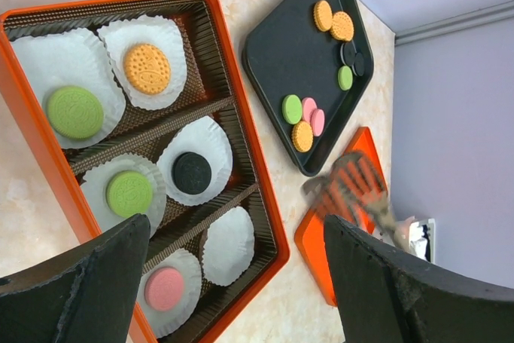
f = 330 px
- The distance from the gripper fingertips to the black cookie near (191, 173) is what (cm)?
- 21.2 cm
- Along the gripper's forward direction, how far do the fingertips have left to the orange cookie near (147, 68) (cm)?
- 20.1 cm
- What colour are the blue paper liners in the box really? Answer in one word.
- White
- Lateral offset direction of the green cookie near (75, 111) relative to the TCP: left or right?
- left
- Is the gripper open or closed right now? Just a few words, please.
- It is open.
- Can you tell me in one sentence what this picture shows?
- A gripper is held over a table with a divided box of colourful round cookies in paper liners and a dark tray holding more cookies.
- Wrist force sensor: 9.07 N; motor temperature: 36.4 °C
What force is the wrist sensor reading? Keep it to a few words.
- 9.07 N
